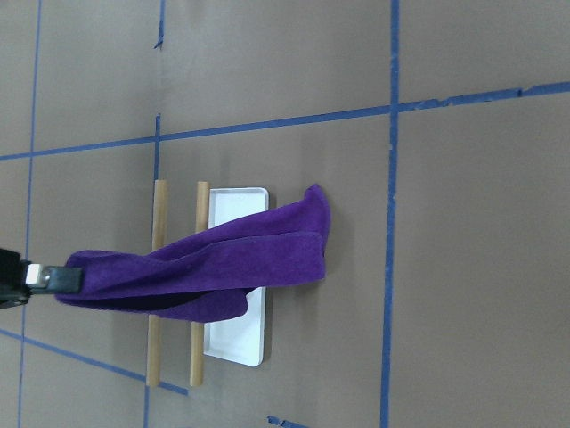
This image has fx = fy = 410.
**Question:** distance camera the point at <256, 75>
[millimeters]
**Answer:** approximately 587 mm

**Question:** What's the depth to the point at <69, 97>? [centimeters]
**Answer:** approximately 83.7 cm

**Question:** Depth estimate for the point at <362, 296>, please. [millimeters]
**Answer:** approximately 491 mm

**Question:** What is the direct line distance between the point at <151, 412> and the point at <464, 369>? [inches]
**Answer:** approximately 19.8 in

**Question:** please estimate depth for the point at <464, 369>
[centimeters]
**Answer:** approximately 42.9 cm

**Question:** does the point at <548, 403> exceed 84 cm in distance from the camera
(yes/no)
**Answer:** no

